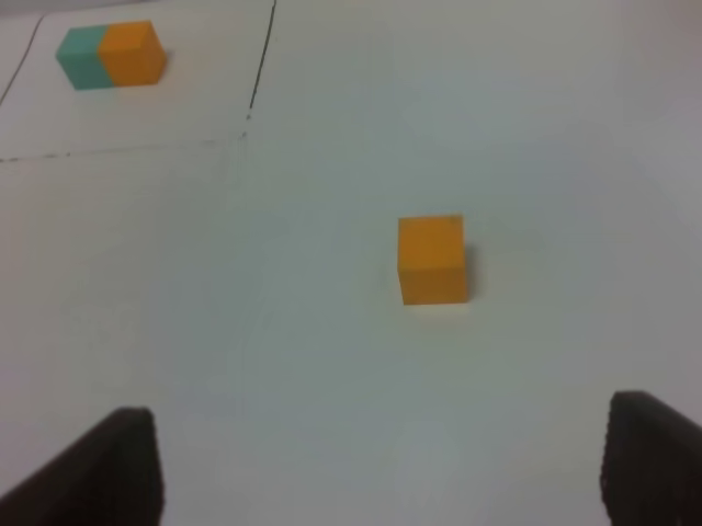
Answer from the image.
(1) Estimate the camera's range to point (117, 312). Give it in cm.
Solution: 44.4 centimeters
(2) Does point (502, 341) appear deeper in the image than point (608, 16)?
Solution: no
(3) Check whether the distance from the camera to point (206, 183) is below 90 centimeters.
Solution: yes
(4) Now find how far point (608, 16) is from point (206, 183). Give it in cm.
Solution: 37.0 centimeters
